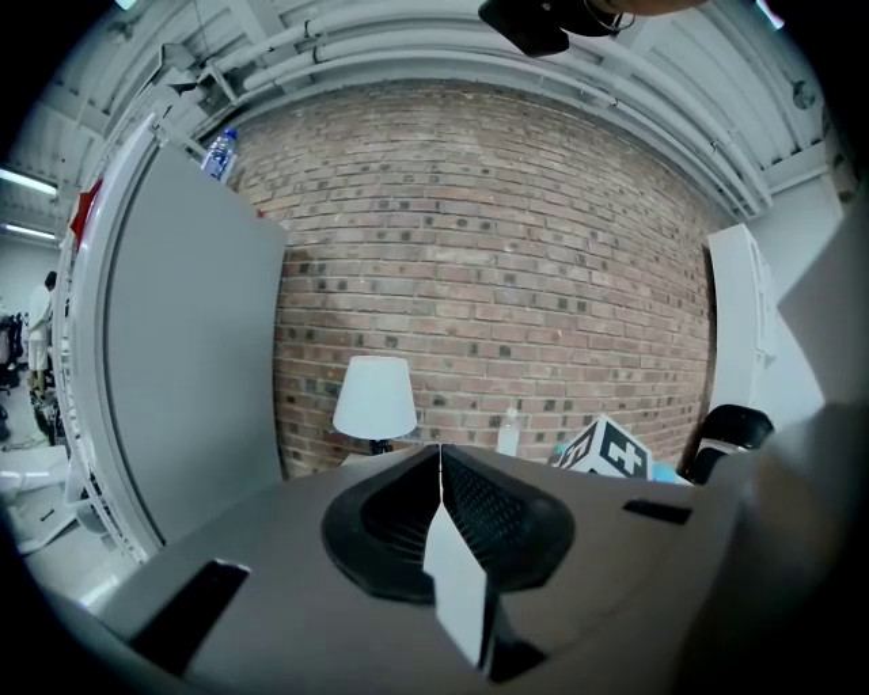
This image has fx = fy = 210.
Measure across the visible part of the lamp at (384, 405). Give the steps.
Actual span ≈ 18.2 cm
Edges: (337, 405), (413, 405)
Span in pixels = 413 - 337 = 76 px
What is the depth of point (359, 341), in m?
0.634
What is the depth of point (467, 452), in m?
0.096
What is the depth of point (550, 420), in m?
0.650
